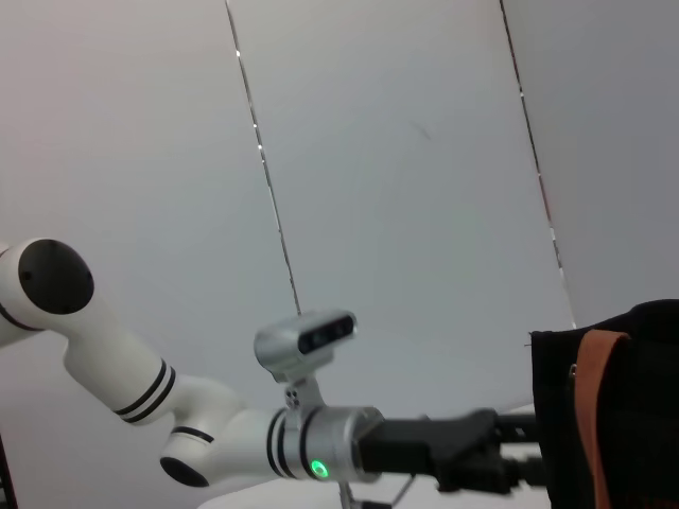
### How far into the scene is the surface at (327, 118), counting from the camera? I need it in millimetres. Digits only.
906

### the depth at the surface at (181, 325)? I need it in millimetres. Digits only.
860

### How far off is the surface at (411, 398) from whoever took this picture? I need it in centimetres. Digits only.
92.7

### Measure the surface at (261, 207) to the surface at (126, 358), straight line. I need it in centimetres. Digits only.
37.2

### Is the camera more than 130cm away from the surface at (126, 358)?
no

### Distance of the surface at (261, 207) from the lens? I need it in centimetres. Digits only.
88.5

